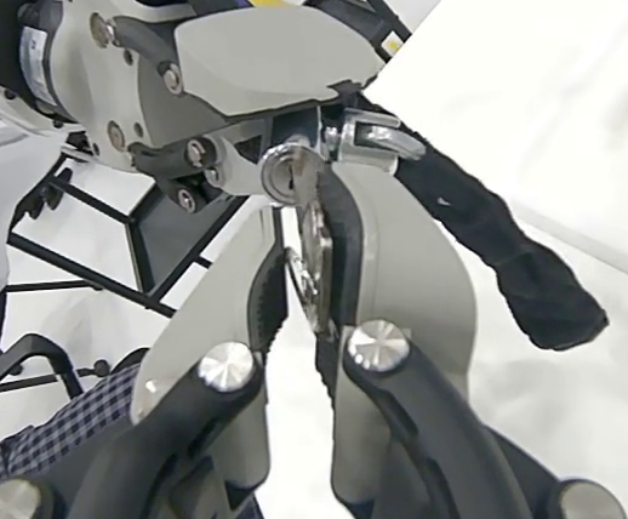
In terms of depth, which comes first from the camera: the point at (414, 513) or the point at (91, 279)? the point at (414, 513)
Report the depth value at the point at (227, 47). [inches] ~5.9 in
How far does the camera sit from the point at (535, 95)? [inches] ~20.2 in
